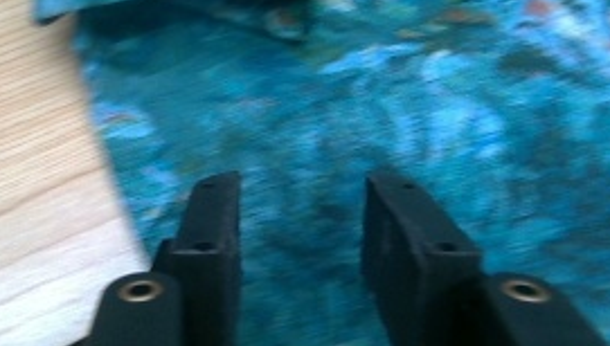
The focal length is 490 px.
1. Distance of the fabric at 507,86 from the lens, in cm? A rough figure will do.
13
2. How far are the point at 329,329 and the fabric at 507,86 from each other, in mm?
77
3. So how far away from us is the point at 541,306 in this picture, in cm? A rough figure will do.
7
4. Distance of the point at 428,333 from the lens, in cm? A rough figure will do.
7
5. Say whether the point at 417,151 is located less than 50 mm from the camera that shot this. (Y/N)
N
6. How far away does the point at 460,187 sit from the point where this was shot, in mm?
111
